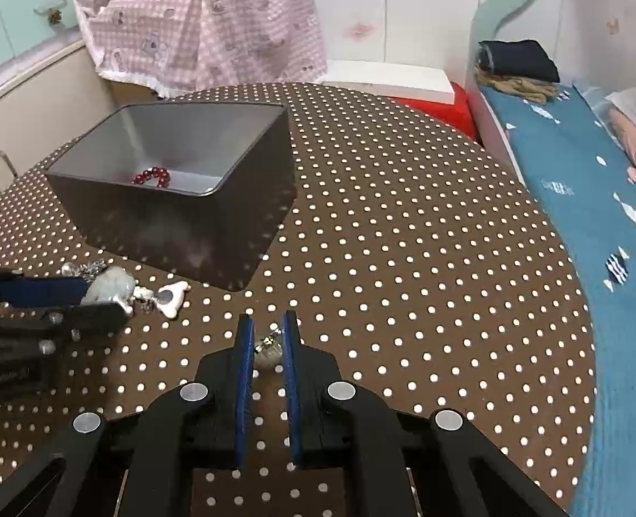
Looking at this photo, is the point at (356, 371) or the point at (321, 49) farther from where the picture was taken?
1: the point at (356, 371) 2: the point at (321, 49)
2
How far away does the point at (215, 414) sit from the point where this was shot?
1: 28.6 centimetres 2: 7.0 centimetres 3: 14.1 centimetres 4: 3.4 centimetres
2
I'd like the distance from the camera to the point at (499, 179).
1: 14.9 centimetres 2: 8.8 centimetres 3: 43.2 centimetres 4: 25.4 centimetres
4
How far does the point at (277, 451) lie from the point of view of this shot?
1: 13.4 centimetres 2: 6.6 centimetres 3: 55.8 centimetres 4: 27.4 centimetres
1
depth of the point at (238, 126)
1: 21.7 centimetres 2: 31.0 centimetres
1
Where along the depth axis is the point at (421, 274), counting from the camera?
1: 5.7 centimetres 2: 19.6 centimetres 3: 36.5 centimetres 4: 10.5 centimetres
2
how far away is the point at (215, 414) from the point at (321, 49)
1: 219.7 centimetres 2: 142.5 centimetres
2
